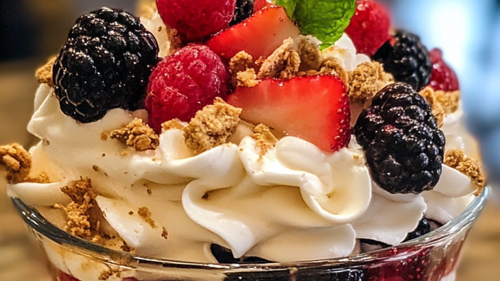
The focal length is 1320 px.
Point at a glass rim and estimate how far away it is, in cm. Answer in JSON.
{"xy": [267, 267], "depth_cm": 27.8}
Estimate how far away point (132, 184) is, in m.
0.296
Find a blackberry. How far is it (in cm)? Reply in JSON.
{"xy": [103, 64], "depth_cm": 29.4}
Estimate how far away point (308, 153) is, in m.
0.295
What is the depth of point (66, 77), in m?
0.297
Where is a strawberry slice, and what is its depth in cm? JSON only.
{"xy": [300, 107], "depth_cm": 29.7}
